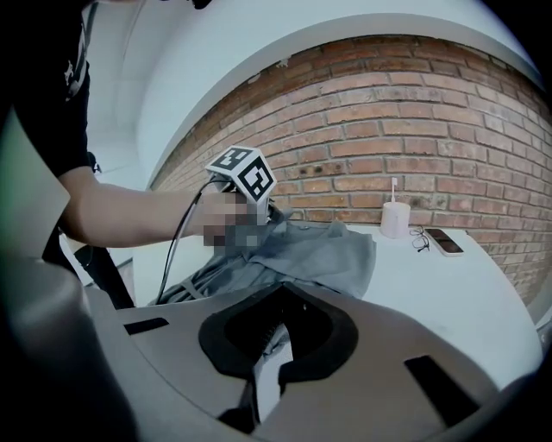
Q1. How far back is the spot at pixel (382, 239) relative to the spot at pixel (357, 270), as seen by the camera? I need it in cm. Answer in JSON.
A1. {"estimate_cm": 10.0}

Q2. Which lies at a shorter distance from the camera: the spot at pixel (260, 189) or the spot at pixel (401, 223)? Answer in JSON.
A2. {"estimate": "spot at pixel (260, 189)"}

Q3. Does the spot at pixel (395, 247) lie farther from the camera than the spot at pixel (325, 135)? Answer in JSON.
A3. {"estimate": false}

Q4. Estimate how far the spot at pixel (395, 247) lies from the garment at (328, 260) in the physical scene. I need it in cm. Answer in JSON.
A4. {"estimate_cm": 20.7}

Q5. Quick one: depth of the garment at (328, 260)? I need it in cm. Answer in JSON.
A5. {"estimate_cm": 27.6}

